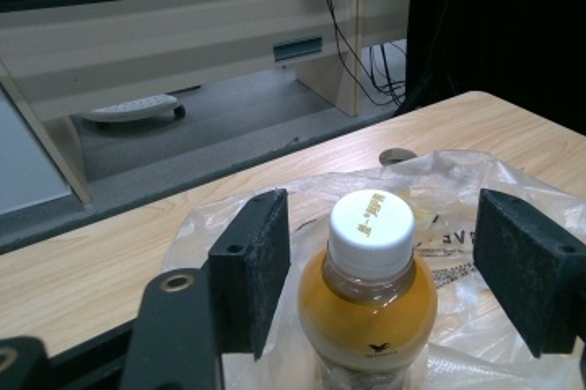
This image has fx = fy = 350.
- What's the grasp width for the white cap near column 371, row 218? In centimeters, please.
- 2.7 centimeters.
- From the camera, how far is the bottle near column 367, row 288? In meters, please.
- 0.123 meters.
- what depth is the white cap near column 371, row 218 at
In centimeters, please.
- 12.0 centimeters.
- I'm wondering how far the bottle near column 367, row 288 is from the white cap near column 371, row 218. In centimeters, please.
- 2.5 centimeters.
